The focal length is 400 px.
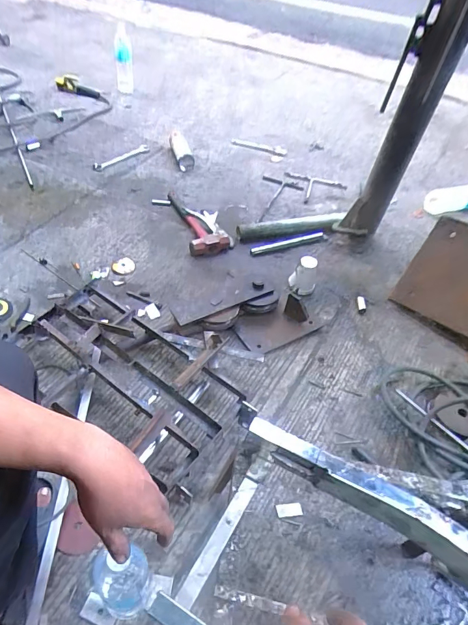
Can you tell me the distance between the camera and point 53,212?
1406mm

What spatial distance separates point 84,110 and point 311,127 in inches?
44.09

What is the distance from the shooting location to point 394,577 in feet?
2.405

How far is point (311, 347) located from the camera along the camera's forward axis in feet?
3.668

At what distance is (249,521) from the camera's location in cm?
76.1

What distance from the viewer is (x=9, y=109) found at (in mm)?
1979

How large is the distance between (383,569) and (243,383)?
483mm

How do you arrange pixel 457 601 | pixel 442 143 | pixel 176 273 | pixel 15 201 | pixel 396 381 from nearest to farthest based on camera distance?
pixel 457 601, pixel 396 381, pixel 176 273, pixel 15 201, pixel 442 143

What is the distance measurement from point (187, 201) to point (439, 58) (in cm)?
86.3

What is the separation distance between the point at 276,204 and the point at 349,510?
3.814 feet

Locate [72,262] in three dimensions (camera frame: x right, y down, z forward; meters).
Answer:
(-0.522, -0.157, 1.258)

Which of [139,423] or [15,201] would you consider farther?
[15,201]

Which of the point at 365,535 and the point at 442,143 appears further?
the point at 442,143

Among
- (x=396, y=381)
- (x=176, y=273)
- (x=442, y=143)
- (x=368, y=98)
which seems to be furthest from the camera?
(x=368, y=98)

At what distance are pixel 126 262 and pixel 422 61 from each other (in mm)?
893

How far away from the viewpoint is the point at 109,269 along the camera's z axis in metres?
1.238

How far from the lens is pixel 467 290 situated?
118.3cm

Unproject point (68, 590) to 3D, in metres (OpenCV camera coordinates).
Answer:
(-0.295, 0.498, 0.619)

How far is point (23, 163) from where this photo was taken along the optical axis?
5.396ft

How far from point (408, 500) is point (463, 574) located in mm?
106

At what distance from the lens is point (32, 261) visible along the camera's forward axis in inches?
47.73

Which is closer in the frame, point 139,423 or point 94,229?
point 139,423

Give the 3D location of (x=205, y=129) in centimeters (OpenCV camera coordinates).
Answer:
(-15.8, -87.9, 210.4)
